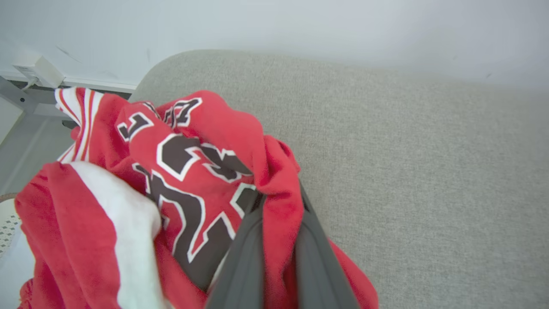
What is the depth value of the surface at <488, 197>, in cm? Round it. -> Roughly 17 centimeters from the viewpoint.
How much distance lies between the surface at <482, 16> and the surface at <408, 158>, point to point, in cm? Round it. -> Roughly 31 centimeters in a straight line.
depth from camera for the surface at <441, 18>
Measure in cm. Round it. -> 32 centimeters or so.
